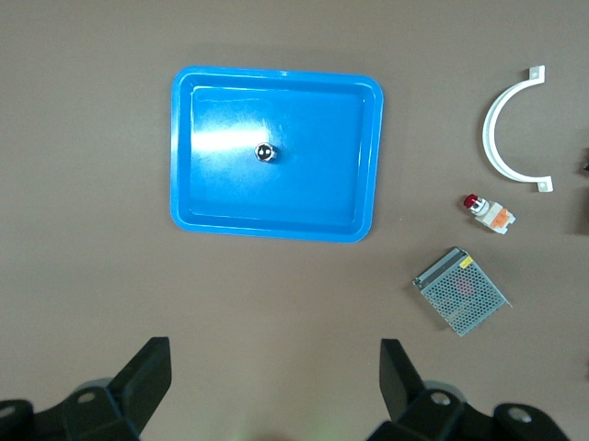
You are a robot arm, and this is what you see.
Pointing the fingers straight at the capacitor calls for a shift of 4.0 cm to the left and 13.8 cm up.
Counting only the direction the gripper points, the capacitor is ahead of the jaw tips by 40.2 cm.
